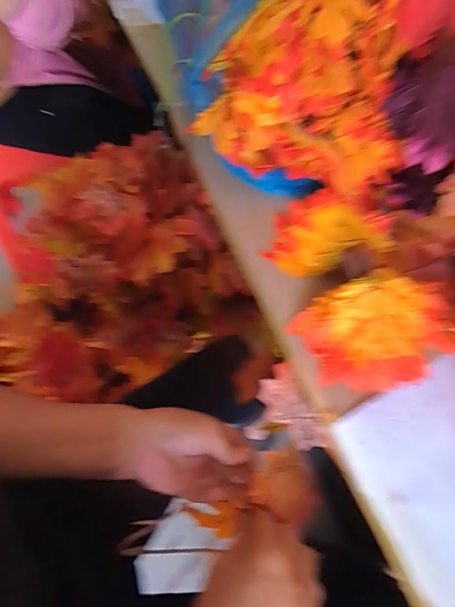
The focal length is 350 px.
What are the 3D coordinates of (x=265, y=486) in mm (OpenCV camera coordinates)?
(37, 164, 337)

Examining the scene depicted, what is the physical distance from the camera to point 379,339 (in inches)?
10.97

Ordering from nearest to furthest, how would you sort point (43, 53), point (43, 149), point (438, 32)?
point (438, 32) → point (43, 53) → point (43, 149)

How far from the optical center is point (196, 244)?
53.7cm

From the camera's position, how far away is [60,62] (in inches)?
31.95

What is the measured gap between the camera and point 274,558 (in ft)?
0.91

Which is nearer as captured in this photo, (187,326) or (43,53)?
(187,326)

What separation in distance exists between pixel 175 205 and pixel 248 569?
44.5cm

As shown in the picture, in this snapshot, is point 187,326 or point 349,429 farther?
point 187,326

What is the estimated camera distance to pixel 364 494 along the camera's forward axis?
0.29 meters

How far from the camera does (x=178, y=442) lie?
0.34 m

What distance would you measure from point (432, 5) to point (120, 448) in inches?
20.47

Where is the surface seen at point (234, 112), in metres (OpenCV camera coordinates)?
(0.010, -0.232, 0.402)

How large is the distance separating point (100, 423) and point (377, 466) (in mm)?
237

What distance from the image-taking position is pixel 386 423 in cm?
30.3

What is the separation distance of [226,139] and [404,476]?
38.7 centimetres

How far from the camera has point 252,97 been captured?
0.38 meters

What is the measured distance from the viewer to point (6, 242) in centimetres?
116.6

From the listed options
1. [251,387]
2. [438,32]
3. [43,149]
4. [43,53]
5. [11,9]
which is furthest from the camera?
[43,149]

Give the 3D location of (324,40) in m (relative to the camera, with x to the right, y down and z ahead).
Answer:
(0.109, -0.295, 0.355)

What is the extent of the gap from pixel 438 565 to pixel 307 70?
0.48 metres

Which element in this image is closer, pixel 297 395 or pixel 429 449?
pixel 429 449

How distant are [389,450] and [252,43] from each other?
15.93 inches
